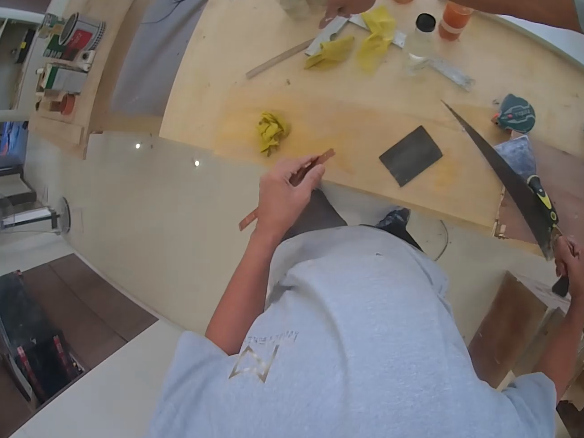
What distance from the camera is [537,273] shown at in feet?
3.422

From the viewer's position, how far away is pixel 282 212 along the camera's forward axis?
0.421m

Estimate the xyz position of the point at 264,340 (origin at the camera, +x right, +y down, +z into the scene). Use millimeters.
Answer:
(-32, 124, 266)

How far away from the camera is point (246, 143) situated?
60.7cm

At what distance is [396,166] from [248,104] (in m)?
0.370

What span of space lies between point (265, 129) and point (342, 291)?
371mm

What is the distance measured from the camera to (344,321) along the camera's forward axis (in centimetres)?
26.3

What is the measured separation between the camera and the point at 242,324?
0.393 metres

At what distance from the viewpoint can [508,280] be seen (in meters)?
1.099

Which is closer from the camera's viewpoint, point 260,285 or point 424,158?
point 260,285

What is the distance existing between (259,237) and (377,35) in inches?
19.34

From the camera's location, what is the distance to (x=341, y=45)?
1.680 ft

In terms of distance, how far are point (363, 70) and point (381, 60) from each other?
46mm

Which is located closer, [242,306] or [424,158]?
[242,306]

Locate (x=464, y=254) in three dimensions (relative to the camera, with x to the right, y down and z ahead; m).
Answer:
(0.908, 0.192, 1.250)

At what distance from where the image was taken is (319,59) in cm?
53.5

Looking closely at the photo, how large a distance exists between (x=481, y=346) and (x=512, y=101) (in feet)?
4.695

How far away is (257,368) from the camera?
0.217m

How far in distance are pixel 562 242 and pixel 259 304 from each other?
1.875ft

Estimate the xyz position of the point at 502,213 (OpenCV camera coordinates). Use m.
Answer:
(0.432, -0.013, 0.450)
